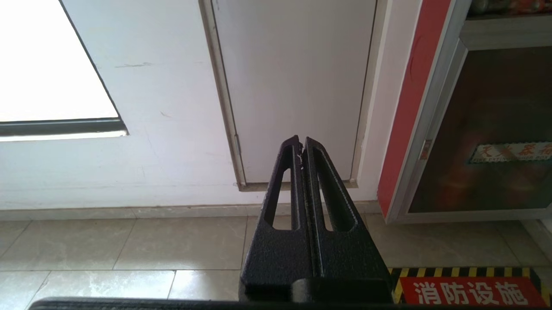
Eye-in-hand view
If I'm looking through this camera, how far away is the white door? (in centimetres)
99.6 centimeters
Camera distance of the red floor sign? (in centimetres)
109.5 centimeters
